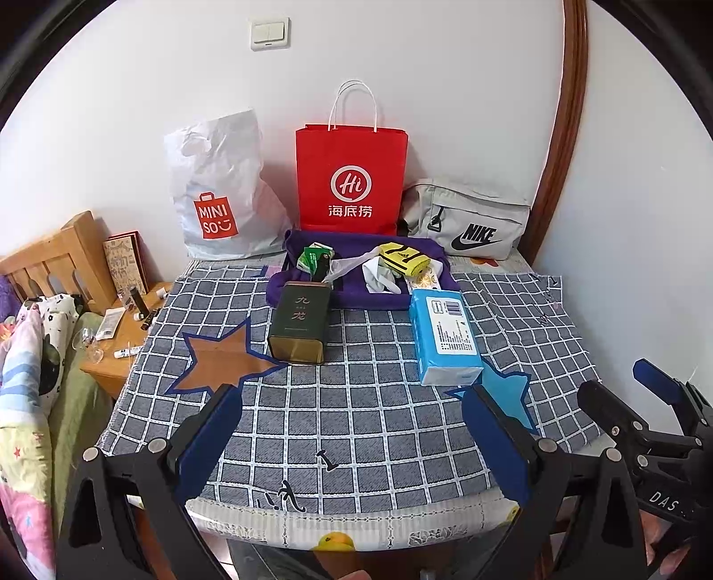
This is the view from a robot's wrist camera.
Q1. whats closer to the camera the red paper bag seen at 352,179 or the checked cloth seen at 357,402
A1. the checked cloth

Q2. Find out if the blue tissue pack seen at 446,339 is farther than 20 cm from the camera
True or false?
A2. true

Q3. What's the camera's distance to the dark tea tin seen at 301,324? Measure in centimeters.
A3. 37.9 cm

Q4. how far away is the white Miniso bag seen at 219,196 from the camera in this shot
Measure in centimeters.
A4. 43.9 cm

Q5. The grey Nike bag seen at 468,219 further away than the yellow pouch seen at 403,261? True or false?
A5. true

